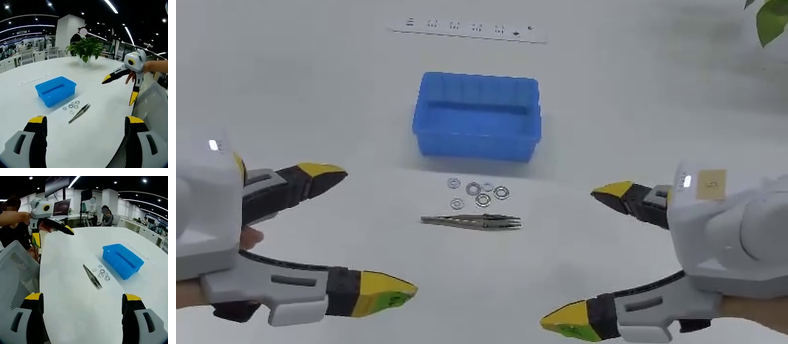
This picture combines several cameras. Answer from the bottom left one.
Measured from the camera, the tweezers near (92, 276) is 0.252 metres away.
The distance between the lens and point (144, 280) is 0.223 metres.
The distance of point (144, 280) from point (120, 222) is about 3.156 metres.
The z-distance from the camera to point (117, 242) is 0.479 metres.
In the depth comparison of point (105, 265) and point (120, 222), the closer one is point (105, 265).
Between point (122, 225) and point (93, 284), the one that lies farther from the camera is point (122, 225).
